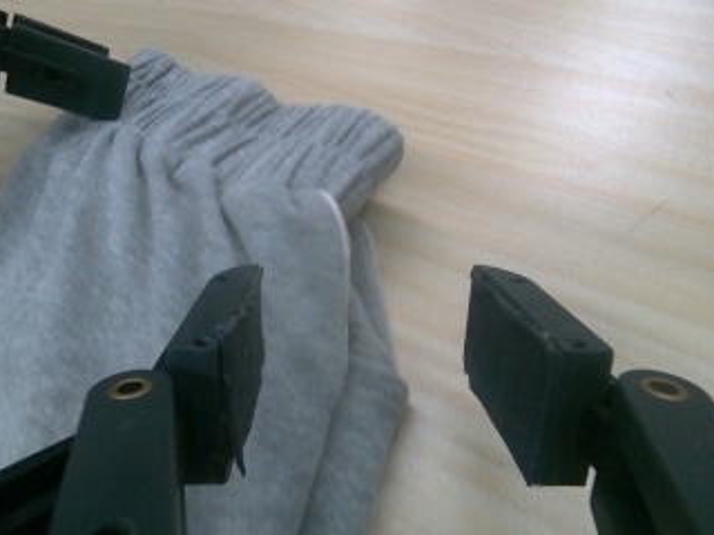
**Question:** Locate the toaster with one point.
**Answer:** I don't see any toaster in this image.

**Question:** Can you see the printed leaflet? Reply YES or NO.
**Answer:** NO

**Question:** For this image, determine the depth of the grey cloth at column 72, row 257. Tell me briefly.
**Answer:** Approximately 149 millimetres.

